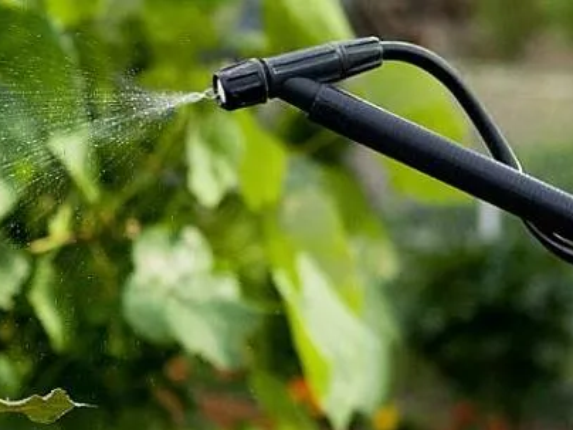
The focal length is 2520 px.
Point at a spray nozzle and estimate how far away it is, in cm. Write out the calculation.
Position in the image: (292, 65)
Endpoints: (212, 91), (382, 48)
Size in pixels = sqrt((382 - 212)**2 + (91 - 48)**2) = 175 px
True size ~ 8.3 cm
Depth = focal length * true size / size in pixels = 2520 * 8.3 / 175 = 119.5 cm
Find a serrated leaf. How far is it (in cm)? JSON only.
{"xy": [20, 406], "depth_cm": 121.1}
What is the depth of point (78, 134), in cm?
181.4
